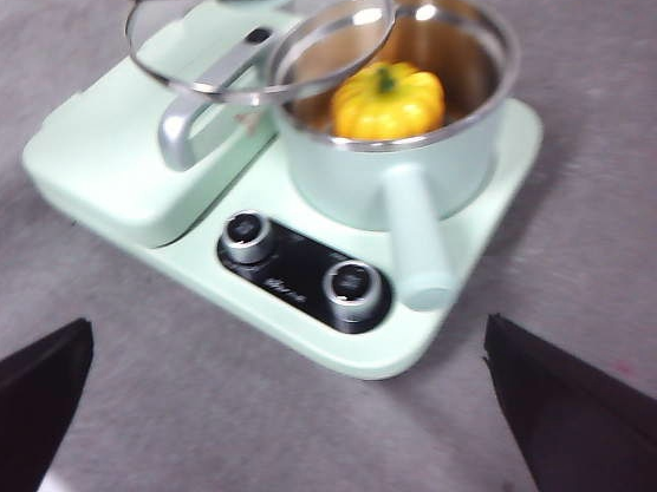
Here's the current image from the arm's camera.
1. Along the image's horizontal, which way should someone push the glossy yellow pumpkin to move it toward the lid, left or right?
Left
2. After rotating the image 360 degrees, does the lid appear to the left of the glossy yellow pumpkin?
Yes
